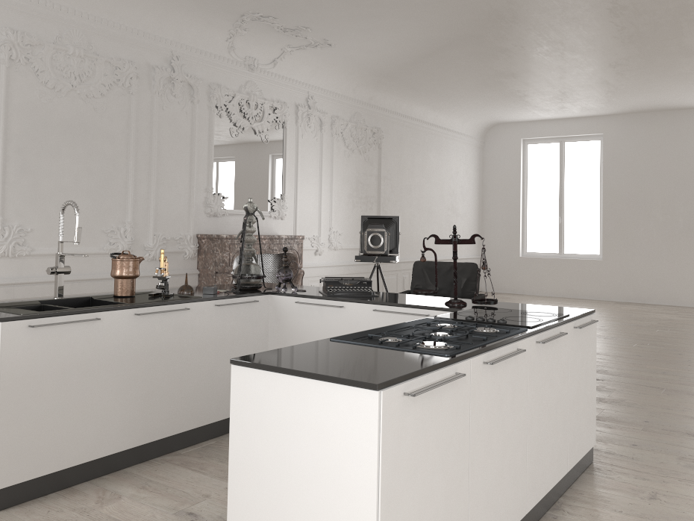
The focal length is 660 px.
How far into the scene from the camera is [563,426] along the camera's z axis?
3.42 m

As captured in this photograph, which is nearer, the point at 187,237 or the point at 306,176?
the point at 187,237

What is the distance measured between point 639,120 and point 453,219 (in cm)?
422

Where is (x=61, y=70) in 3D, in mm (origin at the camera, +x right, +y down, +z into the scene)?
(-2806, -1863, 6332)

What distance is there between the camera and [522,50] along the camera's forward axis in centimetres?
878

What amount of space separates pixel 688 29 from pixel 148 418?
749 cm

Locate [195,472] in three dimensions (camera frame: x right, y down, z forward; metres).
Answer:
(-0.82, 1.14, 3.67)

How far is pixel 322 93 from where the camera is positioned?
982 centimetres

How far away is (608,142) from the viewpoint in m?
13.5

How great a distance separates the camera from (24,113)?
19.9 ft

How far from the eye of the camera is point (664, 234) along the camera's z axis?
1302 cm

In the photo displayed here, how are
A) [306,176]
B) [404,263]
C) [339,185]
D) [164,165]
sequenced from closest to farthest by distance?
[164,165] → [306,176] → [339,185] → [404,263]

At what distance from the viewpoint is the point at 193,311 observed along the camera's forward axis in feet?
13.2

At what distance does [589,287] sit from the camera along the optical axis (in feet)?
45.5

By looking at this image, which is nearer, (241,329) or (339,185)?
(241,329)

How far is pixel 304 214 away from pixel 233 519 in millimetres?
7550

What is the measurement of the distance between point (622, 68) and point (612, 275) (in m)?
5.24

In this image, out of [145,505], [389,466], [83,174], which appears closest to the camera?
[389,466]

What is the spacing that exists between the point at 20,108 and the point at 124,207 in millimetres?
1469

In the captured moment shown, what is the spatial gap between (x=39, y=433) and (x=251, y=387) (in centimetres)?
164

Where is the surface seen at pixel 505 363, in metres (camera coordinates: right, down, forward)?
(0.64, 0.41, 2.72)

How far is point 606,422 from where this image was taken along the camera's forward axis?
4.81 meters

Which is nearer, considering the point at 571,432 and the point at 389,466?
the point at 389,466
